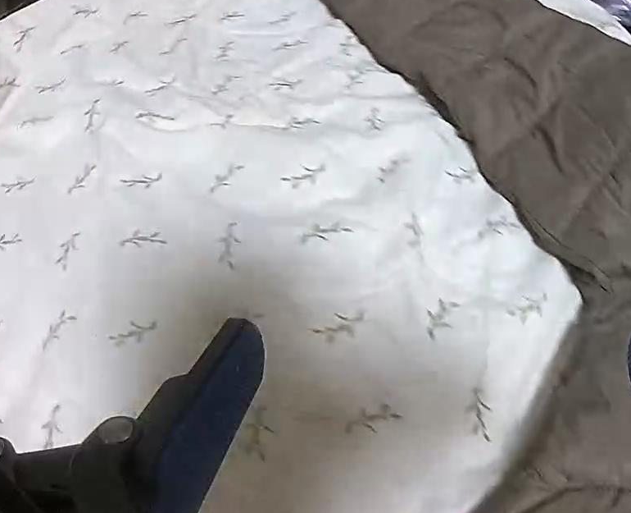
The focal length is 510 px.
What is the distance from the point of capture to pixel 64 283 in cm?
26.1

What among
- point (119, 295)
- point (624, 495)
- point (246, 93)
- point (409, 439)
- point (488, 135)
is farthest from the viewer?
point (246, 93)

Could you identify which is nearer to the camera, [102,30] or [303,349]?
[303,349]

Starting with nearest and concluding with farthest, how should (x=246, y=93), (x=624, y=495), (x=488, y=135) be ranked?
(x=624, y=495), (x=488, y=135), (x=246, y=93)

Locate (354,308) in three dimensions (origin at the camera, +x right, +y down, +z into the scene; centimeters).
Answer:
(1.9, 2.6, 25.8)

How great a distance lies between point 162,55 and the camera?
38.6cm

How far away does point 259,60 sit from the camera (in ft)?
1.274

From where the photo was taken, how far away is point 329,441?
21.8 centimetres

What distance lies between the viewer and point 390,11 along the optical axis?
39.3cm

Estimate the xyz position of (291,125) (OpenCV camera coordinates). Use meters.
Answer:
(-0.018, -0.088, 0.339)

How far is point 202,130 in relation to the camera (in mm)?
334

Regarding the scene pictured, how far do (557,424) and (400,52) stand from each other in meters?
0.300

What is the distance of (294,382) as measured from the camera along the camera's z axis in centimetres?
23.4

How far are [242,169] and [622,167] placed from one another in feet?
0.771

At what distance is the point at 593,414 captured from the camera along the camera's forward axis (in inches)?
7.71

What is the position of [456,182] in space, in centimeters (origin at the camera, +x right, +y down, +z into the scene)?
(9.0, -4.7, 31.1)

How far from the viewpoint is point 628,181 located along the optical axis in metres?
0.251

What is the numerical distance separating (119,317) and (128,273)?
0.027m

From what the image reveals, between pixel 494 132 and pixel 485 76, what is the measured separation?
0.179ft

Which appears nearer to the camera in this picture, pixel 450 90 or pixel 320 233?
pixel 320 233

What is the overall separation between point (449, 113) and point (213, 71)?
18.8cm

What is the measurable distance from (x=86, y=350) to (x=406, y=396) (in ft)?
0.530
